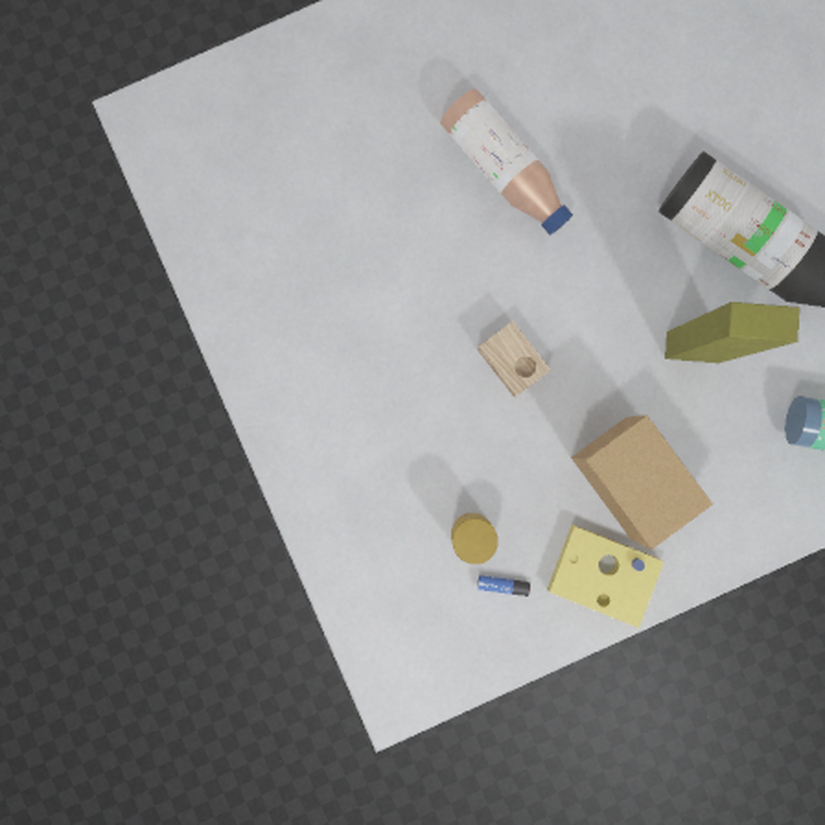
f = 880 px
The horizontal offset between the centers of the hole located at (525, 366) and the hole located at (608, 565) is 207 millimeters.
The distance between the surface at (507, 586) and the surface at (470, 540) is 82 millimeters.
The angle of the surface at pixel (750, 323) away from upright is 90 deg.
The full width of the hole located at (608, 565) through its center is 20 millimeters.
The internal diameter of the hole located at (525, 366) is 21 millimeters.
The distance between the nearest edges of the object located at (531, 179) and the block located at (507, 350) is 94 millimeters.
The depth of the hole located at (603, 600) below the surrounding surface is 14 millimeters.
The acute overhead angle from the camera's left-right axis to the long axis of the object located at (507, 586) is 8 deg.
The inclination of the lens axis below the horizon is 88 deg.
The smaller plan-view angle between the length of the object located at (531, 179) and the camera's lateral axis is 50 deg.
